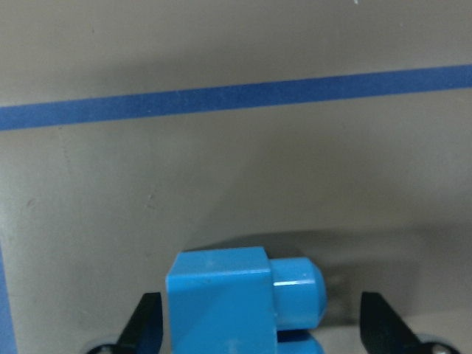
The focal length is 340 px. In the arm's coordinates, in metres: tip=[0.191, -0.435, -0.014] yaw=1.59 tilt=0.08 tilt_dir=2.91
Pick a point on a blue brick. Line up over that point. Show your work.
Blue brick: pixel (221, 302)
Spot straight below the gripper: (264, 301)
Error right in the picture ≈ -0.018 m
Error up in the picture ≈ 0.014 m
Picture right, in the arm's axes = (cos(yaw), sin(yaw)) = (cos(1.59), sin(1.59)) = (-0.019, 1.000)
Picture up, in the arm's axes = (-sin(yaw), cos(yaw)) = (-1.000, -0.019)
Move = error right * picture right + error up * picture up = -0.018 * (-0.019, 1.000) + 0.014 * (-1.000, -0.019) = (-0.014, -0.018) m
Target = tip + move = (0.191, -0.435) + (-0.014, -0.018) = (0.177, -0.453) m
Length of the move = sqrt((-0.014)^2 + (-0.018)^2) = 0.023 m
Lined up to begin with (within 0.02 m)? 0.023 >= 0.02, so no
